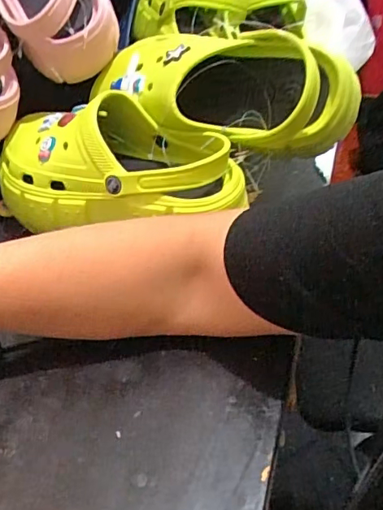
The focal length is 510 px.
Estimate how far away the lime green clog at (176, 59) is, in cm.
47.0
